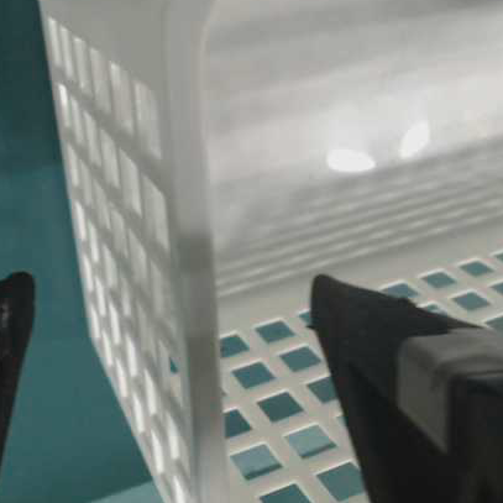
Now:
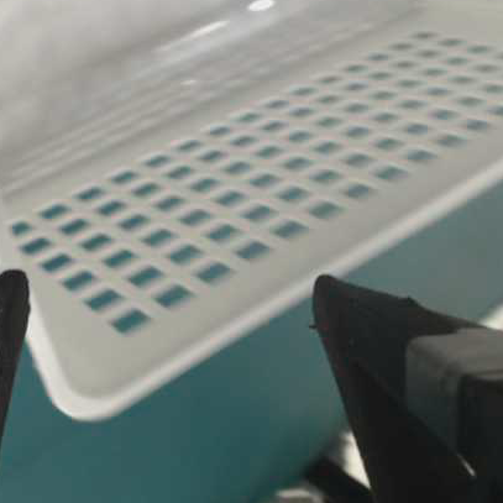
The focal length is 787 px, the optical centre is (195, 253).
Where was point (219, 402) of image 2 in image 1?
out of view
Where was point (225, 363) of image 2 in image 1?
out of view
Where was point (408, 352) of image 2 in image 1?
on the gripper
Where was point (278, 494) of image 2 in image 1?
out of view
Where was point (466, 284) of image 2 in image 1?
out of view
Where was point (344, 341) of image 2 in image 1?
on the gripper
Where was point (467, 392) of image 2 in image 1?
on the gripper
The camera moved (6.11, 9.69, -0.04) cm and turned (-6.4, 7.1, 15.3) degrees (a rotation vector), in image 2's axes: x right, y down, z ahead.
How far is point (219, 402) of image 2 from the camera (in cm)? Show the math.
Same point in image 1: out of view, so can't triangulate
Depth: about 39.7 cm
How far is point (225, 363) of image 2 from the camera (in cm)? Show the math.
Same point in image 1: out of view, so can't triangulate
Depth: about 39.1 cm
